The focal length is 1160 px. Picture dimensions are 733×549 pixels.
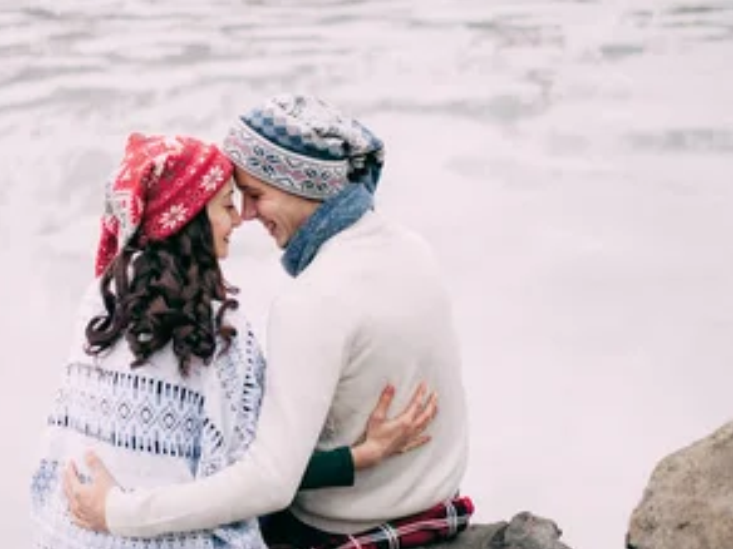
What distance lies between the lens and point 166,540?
233cm

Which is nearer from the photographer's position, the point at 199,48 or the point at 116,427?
the point at 116,427

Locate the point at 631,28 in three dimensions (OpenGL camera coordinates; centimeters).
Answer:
(287, 269, -1306)

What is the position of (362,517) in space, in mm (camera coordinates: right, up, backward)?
(-10, -525, -2515)

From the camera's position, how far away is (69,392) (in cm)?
237

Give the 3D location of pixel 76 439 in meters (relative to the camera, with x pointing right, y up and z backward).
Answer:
(-0.60, -0.34, -2.36)

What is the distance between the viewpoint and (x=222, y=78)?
1038 centimetres

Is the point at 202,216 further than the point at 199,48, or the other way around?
the point at 199,48

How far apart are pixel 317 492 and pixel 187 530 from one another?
1.14ft

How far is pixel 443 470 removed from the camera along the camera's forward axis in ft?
8.44

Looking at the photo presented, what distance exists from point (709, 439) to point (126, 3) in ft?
56.7

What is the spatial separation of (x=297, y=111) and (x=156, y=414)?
26.2 inches

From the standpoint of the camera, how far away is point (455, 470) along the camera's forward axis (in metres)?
2.60

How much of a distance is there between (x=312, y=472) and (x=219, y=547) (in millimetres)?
252

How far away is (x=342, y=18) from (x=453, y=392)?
515 inches

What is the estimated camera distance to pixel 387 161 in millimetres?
7638

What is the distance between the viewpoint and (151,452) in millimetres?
2310

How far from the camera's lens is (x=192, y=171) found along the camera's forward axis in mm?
2222

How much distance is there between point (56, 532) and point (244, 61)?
9485mm

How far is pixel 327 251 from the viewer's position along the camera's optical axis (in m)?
2.30
